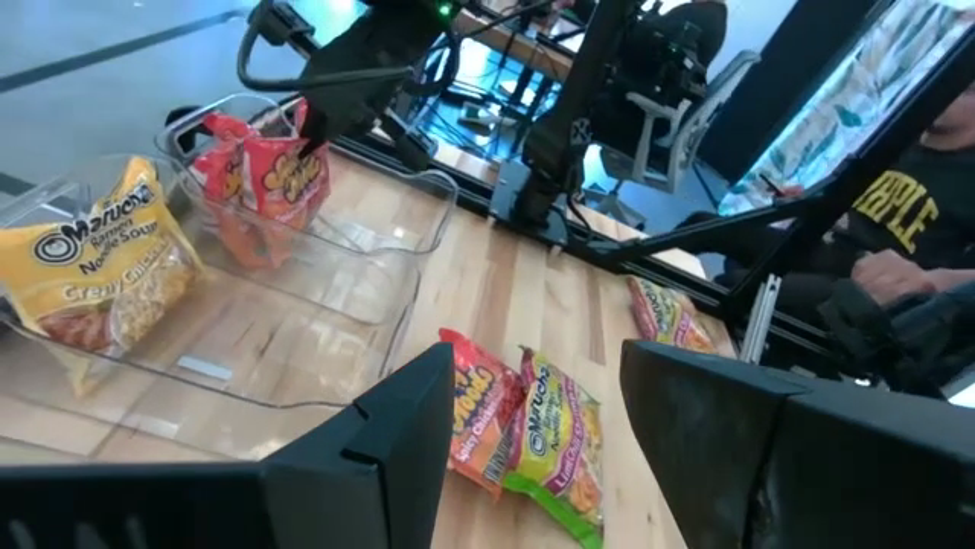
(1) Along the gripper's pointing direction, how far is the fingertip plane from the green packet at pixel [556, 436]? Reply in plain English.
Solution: That'd be 248 millimetres.
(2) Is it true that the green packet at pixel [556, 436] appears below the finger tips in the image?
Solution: Yes.
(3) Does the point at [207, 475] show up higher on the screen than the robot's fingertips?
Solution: No.
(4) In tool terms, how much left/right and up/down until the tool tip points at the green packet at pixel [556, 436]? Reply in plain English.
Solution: Roughly 43 millimetres right and 211 millimetres down.
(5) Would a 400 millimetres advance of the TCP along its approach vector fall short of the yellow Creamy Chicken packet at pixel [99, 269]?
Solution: No.
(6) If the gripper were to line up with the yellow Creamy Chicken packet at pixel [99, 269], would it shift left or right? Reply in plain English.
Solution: The answer is left.
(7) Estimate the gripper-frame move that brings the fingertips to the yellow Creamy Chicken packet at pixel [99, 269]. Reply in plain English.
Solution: Move 276 millimetres left, 51 millimetres down and 214 millimetres forward.
